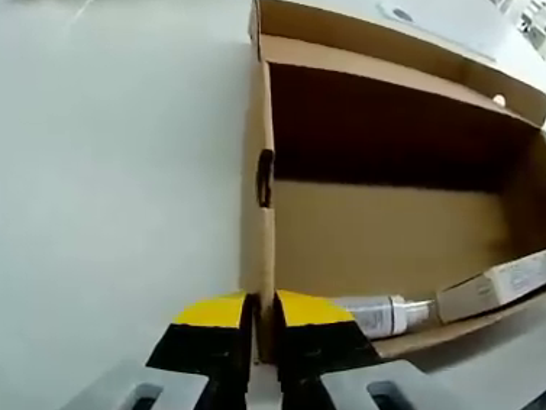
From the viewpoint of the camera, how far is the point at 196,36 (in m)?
0.292

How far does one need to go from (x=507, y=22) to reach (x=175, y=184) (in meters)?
1.175

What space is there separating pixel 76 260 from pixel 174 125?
5.26 inches

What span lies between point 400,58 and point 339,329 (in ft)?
1.088

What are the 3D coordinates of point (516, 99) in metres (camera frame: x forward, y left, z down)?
(0.251, -0.280, -0.105)

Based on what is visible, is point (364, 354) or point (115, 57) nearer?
point (364, 354)

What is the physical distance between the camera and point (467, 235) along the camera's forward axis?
0.246 metres

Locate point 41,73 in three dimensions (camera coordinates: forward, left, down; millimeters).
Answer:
(231, 246, -128)

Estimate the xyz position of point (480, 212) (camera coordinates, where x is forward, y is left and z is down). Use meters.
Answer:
(0.262, -0.211, 0.016)

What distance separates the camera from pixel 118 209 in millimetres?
198

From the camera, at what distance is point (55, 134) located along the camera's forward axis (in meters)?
0.209

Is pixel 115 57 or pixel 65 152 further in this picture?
pixel 115 57

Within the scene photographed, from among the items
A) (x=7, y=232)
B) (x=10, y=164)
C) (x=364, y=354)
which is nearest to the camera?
(x=364, y=354)

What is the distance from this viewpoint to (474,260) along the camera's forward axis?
236 mm

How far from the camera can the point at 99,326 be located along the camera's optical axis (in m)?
0.163

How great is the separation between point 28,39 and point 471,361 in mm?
581

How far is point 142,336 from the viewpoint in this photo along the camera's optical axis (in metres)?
0.168

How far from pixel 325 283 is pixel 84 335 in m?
0.164

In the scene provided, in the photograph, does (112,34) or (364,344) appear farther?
(112,34)

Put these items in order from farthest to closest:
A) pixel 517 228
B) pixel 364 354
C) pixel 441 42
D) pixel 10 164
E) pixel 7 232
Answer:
pixel 441 42
pixel 517 228
pixel 10 164
pixel 7 232
pixel 364 354

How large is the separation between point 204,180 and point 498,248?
288mm

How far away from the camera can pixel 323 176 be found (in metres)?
0.240

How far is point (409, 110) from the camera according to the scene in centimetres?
18.7
